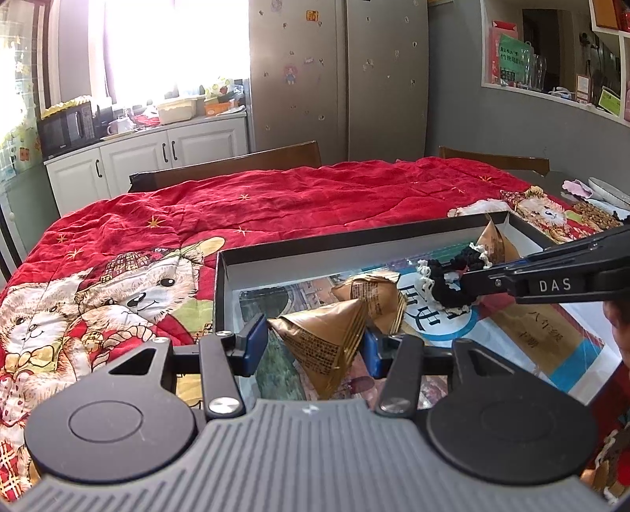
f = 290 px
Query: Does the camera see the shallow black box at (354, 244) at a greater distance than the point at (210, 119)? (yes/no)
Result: no
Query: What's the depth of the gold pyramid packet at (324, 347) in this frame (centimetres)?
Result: roughly 13.4 cm
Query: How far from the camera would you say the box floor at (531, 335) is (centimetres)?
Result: roughly 17.6 cm
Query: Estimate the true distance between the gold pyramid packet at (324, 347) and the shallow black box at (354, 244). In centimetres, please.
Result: roughly 13.3 cm
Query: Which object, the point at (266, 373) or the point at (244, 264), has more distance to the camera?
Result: the point at (244, 264)
